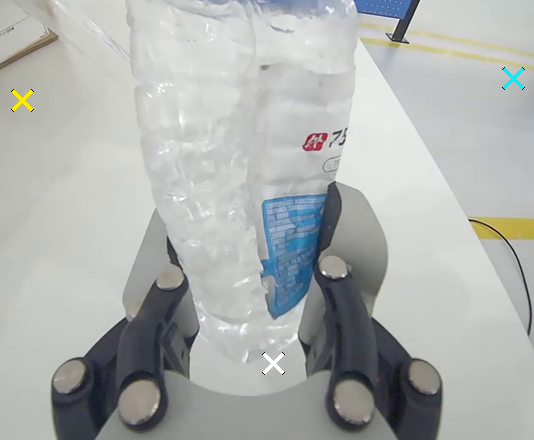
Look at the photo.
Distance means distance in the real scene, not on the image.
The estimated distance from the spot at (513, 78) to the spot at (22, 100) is 2.645 m.
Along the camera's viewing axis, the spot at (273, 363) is 0.153 m out.
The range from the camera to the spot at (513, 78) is 1.832 m.
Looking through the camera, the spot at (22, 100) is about 0.234 m away.
